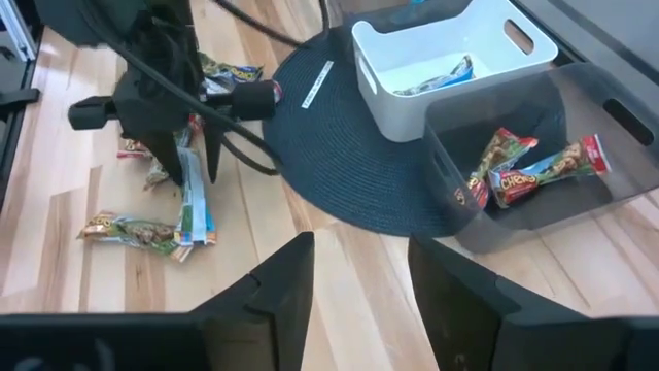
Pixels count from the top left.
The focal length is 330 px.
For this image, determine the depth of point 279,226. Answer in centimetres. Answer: 35.3
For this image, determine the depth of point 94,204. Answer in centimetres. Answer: 38.1
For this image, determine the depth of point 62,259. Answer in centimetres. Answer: 34.7
